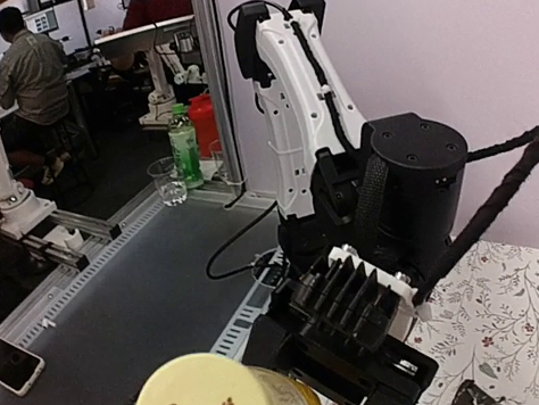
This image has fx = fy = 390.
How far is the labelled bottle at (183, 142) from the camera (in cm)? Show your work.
Physical size ≈ 20.8 cm
Edges: (176, 104), (193, 188)
Size in the image = √((193 - 176)² + (188 - 104)²) = 86 px
Distance = focal length · physical size / size in the image = 390 · 20.8 / 86 = 94.3 cm
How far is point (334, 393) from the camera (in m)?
0.21
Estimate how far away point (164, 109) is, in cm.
127.3
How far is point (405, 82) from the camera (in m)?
0.63
